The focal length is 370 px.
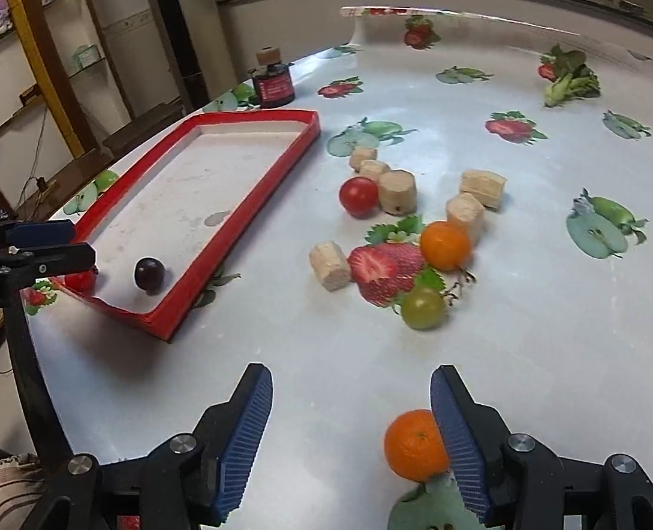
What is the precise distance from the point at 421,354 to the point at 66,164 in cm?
235.9

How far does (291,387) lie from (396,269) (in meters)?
0.112

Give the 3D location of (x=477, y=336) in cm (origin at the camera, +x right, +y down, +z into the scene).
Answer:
(9.4, 4.5, 21.5)

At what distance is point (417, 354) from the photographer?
21.6cm

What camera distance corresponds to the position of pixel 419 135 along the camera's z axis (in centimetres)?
38.7

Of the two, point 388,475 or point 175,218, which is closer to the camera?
point 388,475

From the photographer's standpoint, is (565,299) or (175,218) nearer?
(565,299)

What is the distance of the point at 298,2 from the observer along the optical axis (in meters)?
1.513

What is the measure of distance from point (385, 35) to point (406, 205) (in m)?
0.553

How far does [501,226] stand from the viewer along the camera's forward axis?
0.273 m

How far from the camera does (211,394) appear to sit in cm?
22.0

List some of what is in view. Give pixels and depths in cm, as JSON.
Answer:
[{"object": "cloth", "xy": [480, 365], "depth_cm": 20.2}, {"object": "round table", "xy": [548, 344], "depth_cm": 19.9}]

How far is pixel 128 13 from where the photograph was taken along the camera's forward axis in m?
1.590

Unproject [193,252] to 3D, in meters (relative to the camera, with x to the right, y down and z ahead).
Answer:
(-0.118, -0.012, 0.315)

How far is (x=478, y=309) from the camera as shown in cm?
22.8

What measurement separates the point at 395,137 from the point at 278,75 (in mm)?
218

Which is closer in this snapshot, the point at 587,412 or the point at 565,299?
the point at 587,412

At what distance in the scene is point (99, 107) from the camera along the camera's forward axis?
176.5 cm
